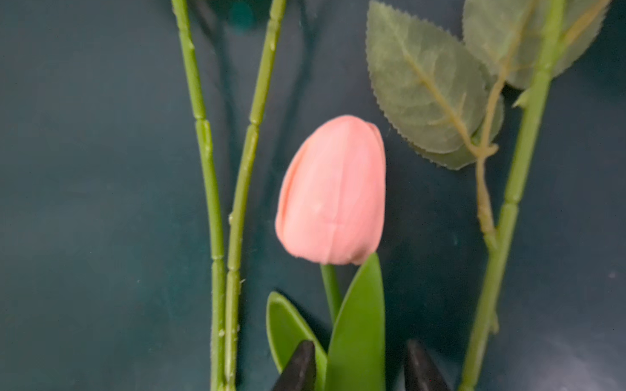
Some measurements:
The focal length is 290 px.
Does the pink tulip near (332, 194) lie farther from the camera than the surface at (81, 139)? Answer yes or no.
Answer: no
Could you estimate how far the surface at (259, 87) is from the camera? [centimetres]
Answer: It's about 12.5 centimetres away.
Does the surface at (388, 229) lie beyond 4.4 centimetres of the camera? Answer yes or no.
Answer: yes
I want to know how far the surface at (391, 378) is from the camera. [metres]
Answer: Approximately 0.104 metres.
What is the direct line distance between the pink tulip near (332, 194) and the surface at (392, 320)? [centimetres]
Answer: That's roughly 5.4 centimetres.
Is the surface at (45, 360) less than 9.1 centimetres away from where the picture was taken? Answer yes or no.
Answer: no
